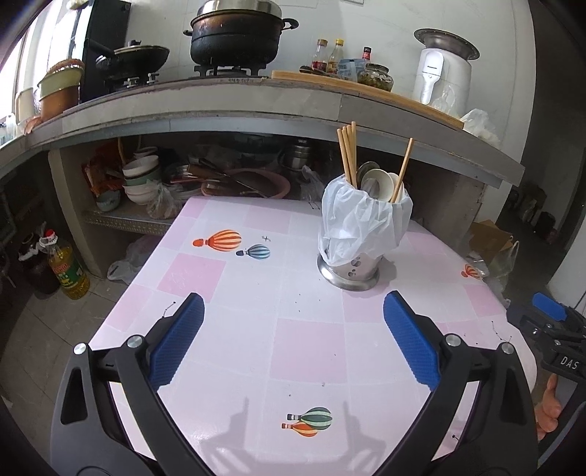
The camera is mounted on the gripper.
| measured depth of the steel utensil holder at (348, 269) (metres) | 0.350 |
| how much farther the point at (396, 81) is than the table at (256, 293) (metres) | 0.403 |
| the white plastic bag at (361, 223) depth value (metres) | 0.279 |
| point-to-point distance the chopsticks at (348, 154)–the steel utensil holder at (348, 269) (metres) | 0.179 |
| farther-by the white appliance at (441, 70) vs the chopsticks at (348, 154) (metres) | 0.172 |
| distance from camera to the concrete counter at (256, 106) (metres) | 0.365 |
